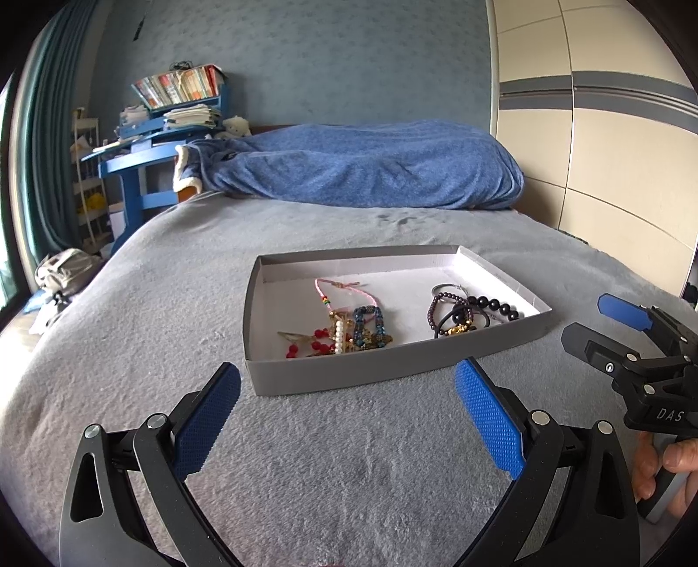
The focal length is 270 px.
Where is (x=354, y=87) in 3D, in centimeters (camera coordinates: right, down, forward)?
(3.2, -130.1, 138.7)

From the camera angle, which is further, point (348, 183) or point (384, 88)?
point (384, 88)

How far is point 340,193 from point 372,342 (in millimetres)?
763

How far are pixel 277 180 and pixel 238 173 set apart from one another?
5.78 inches

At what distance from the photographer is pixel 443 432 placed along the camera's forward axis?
15.1 cm

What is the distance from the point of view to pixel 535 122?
1.185 metres

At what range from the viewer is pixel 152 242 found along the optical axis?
0.418 metres

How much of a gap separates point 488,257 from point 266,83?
167.7cm

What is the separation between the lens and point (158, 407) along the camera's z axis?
0.148 meters

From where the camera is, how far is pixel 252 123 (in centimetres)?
138.7

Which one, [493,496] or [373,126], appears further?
[373,126]

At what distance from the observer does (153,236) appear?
0.437m

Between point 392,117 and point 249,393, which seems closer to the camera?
point 249,393

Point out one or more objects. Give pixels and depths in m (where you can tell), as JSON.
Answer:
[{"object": "bag", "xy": [61, 271]}, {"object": "pink cord bracelet", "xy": [345, 288]}, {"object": "blue blanket", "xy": [371, 166], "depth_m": 0.897}, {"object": "shallow grey cardboard tray", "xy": [349, 378], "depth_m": 0.181}]

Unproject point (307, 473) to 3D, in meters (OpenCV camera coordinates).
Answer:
(-0.024, 0.106, 0.126)

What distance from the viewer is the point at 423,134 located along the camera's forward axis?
1.039 meters

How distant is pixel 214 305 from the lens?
27.7 cm

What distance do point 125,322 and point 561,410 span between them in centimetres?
43.1
